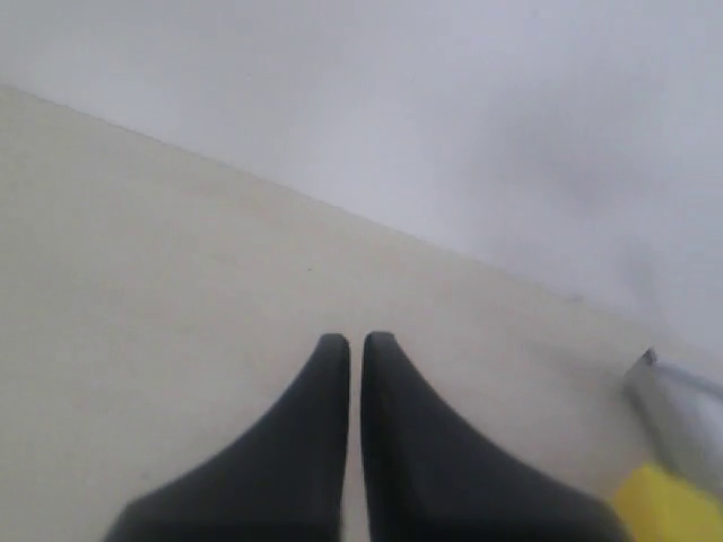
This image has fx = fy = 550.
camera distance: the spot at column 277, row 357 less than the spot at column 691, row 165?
Yes.

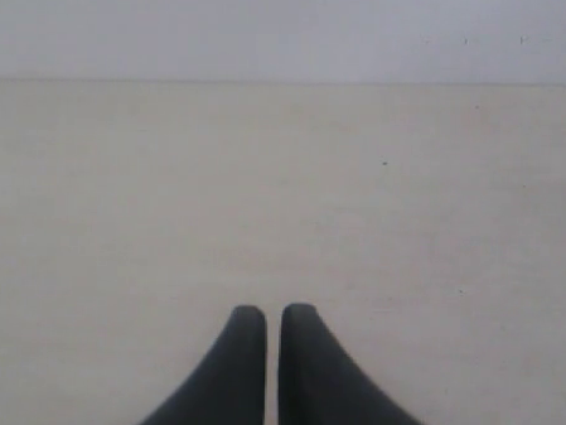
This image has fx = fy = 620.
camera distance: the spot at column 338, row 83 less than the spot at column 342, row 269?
No.

